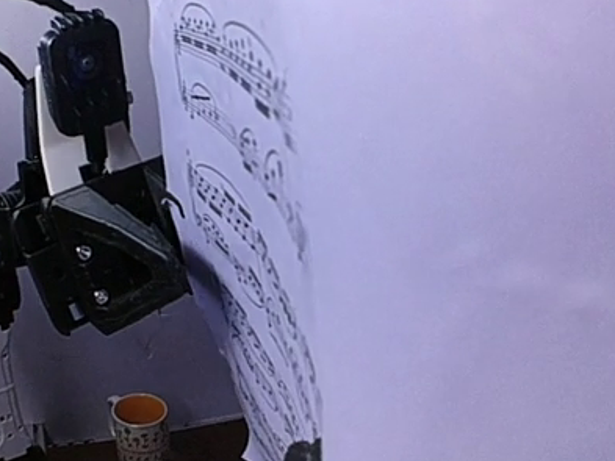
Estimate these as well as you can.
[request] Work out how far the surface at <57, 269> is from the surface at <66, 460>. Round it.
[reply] Approximately 73 cm
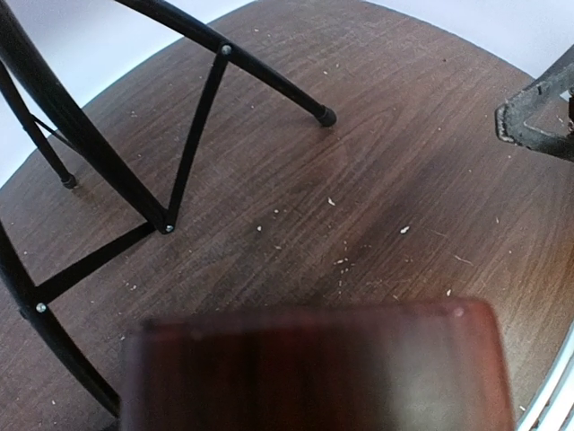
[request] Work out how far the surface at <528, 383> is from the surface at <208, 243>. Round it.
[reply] Approximately 30 cm
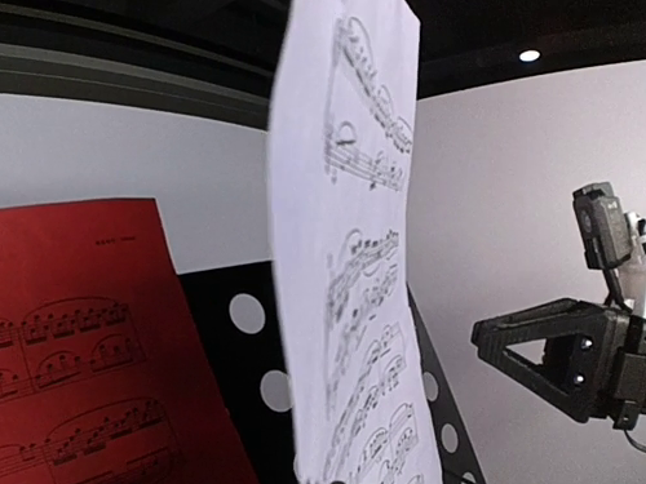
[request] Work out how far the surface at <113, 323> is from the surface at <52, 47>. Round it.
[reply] Approximately 254 cm
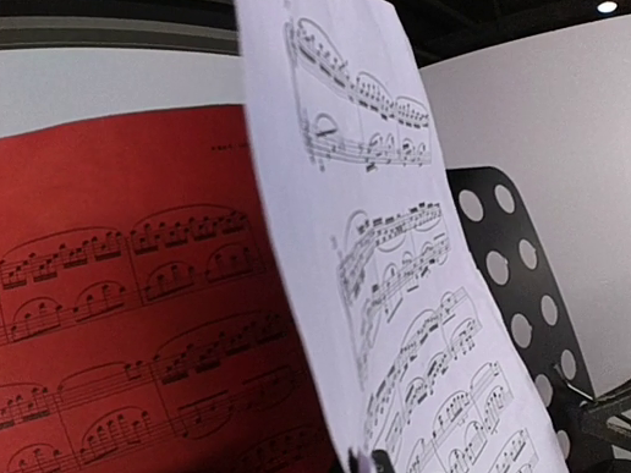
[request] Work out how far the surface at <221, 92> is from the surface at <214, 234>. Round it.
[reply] Approximately 46 cm
